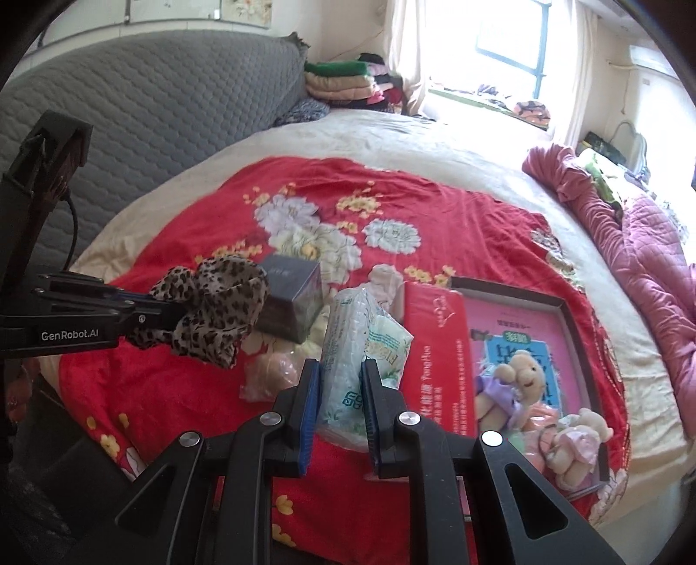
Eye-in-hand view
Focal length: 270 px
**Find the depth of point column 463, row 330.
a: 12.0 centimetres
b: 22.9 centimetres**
b

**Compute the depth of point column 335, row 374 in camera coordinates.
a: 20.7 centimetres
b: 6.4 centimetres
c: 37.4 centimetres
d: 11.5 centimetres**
d

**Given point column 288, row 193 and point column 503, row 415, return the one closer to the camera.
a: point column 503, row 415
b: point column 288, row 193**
a

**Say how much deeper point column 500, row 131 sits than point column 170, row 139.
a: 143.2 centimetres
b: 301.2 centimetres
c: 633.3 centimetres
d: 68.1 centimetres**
a

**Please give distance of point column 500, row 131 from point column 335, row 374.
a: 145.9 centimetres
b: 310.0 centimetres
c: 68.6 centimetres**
b

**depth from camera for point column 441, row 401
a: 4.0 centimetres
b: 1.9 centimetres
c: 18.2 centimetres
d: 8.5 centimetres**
c

